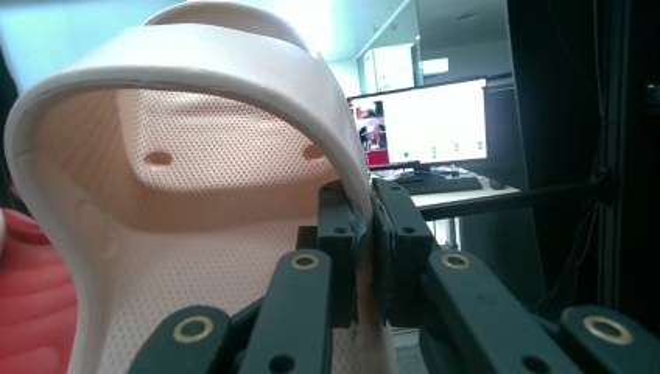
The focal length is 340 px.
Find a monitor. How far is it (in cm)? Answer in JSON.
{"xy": [431, 120], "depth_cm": 150.7}
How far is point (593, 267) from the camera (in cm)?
111.8
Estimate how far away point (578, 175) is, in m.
1.085
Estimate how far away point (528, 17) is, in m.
1.009
